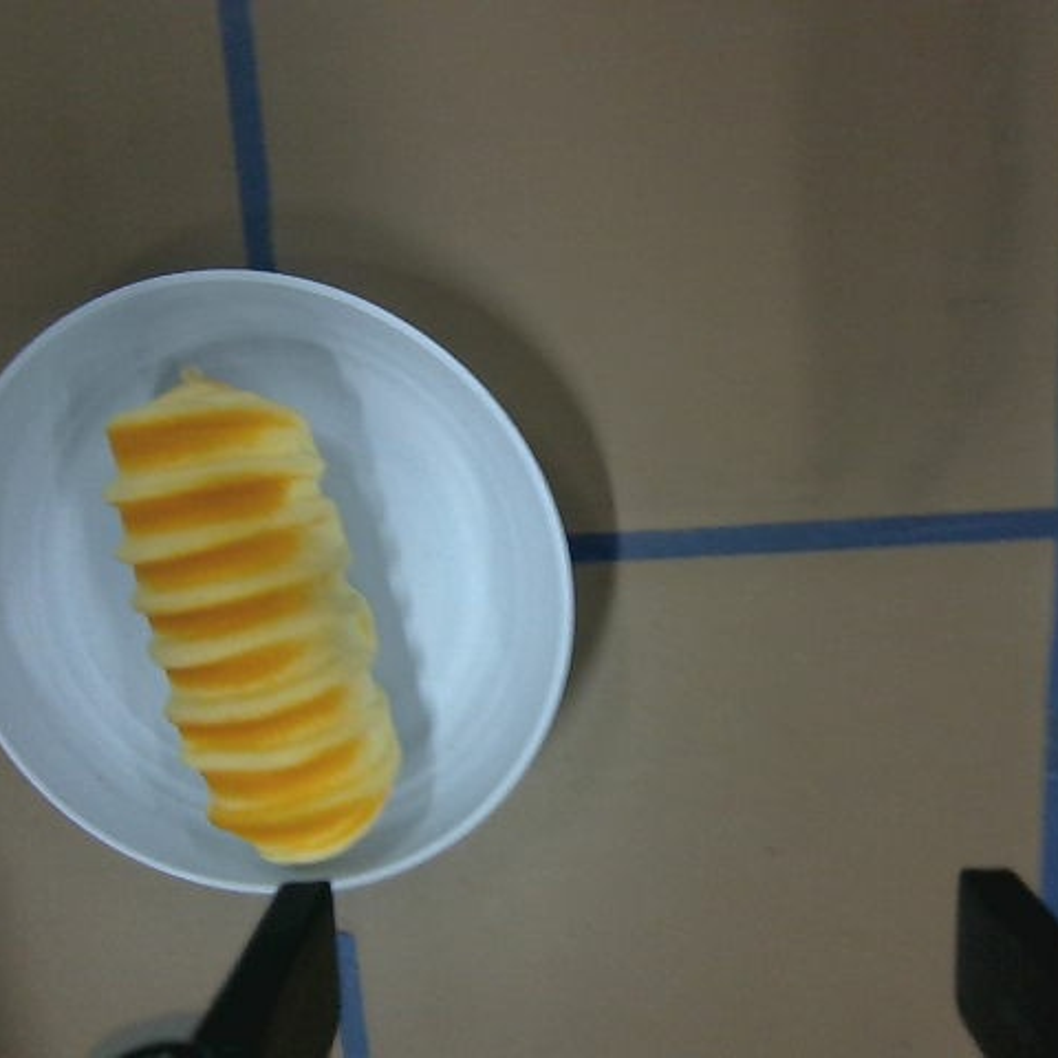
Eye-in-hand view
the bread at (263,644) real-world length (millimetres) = 151
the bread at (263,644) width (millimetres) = 60
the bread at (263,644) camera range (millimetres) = 298
